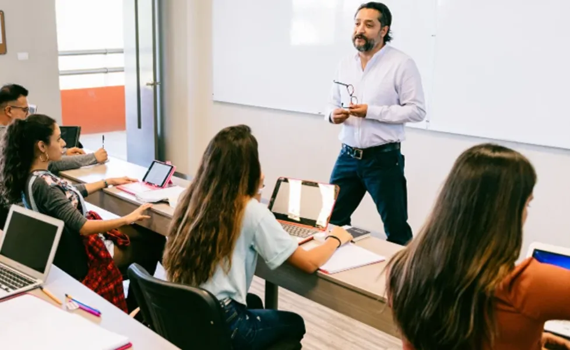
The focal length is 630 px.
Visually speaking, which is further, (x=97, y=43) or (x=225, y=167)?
(x=97, y=43)

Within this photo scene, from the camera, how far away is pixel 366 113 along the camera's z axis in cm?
330

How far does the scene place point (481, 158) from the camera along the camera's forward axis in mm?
1402

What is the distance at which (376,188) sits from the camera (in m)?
3.35

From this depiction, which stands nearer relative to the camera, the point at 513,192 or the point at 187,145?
the point at 513,192

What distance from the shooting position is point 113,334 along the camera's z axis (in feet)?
5.41

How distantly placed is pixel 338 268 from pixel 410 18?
2470 millimetres

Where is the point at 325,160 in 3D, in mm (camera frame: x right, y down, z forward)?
(313, -115, 4848)

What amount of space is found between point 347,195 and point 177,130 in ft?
10.6

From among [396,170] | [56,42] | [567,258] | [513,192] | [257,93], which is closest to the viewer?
[513,192]

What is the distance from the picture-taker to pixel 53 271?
215 cm

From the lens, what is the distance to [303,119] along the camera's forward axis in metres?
4.96

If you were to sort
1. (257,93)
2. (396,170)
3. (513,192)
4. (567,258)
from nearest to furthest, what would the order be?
(513,192)
(567,258)
(396,170)
(257,93)

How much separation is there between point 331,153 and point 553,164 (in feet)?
5.47

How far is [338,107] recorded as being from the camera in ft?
11.8

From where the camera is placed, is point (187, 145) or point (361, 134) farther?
point (187, 145)

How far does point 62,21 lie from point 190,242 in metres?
8.43

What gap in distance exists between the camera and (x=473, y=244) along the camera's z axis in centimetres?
138

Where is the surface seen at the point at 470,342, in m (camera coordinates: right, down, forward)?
(0.41, 0.37, 1.40)

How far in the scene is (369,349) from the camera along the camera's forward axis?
2992 millimetres

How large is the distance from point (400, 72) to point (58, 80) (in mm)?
4414

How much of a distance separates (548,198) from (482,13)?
1.16 metres

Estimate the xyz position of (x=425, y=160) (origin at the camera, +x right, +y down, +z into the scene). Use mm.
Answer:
(941, -100, 4215)
